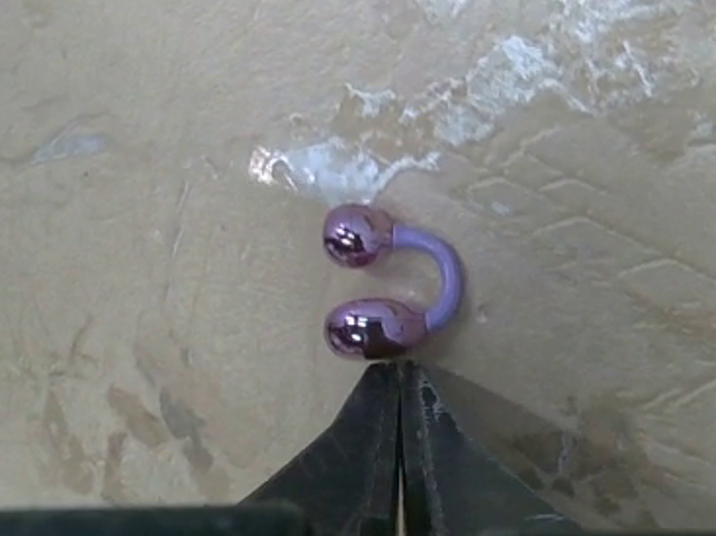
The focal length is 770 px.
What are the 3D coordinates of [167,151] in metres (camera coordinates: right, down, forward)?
(-0.041, -0.025, 0.171)

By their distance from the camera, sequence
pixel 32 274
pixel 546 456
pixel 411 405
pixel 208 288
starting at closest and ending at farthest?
pixel 411 405
pixel 546 456
pixel 208 288
pixel 32 274

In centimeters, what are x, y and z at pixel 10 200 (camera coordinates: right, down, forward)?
(-8.5, -1.6, 19.4)

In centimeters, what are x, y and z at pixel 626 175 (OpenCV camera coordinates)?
(4.6, -1.6, 12.9)

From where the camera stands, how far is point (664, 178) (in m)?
0.13

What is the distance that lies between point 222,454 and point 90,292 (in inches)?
1.97

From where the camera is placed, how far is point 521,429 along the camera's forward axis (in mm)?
143

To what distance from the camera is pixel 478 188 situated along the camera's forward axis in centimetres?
14.1

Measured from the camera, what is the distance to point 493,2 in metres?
0.14

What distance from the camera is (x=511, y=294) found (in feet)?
0.46

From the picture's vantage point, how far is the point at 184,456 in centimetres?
18.0

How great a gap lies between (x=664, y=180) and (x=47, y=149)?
139mm

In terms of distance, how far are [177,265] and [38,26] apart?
0.07 metres

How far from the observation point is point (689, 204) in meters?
0.12

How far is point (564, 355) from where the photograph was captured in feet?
0.45

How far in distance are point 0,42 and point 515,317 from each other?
0.14 meters

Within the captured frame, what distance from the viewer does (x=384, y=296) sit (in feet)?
0.50

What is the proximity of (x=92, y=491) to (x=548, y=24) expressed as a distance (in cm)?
15.3

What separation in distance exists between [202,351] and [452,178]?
0.07 m

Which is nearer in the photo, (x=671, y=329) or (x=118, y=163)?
(x=671, y=329)

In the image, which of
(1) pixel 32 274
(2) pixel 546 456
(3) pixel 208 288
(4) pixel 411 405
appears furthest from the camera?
(1) pixel 32 274

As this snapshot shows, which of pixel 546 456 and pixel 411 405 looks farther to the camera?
pixel 546 456

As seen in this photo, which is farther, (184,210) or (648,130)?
(184,210)
